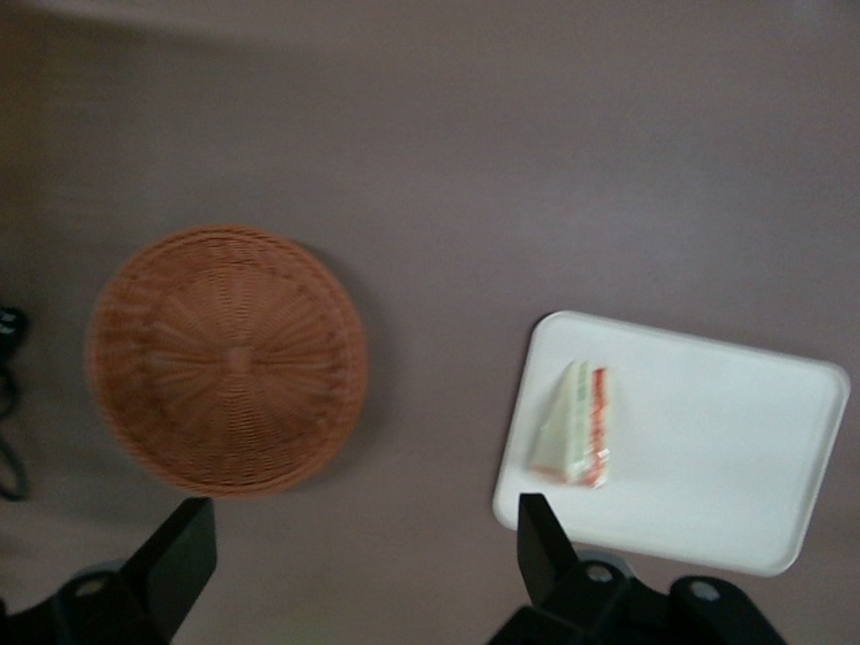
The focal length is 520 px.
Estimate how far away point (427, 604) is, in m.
0.640
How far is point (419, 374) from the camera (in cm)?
60.7
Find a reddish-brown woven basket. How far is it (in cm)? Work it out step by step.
Location: (229, 352)
Edges: (89, 361), (366, 361)
Size in pixels = 366 - 89 = 277 px
Actual size: about 29.0 cm
Distance from the camera = focal length * actual size / size in pixels = 520 * 29.0 / 277 = 54.4 cm
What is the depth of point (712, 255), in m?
0.591
